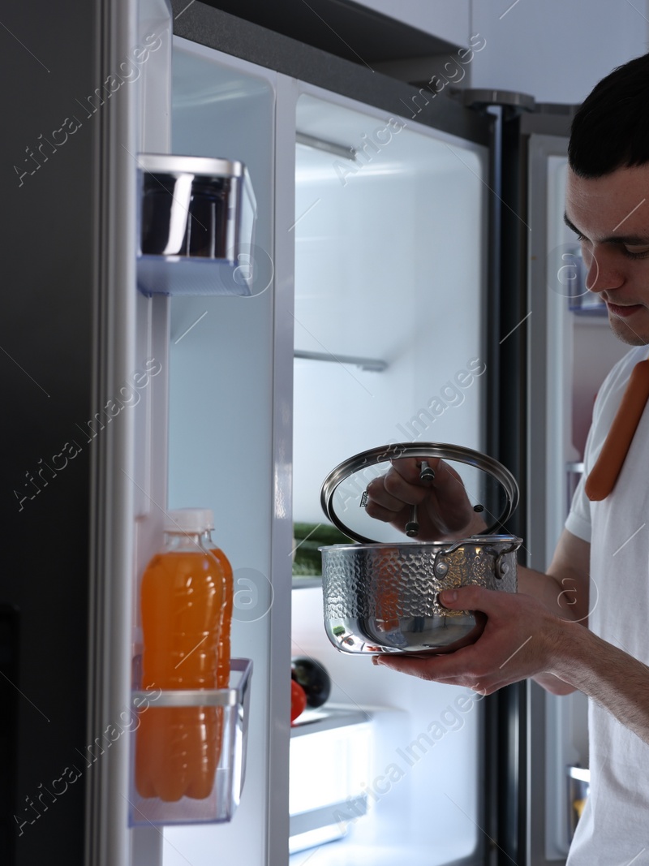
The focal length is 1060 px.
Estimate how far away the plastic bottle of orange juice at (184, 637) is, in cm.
87.4
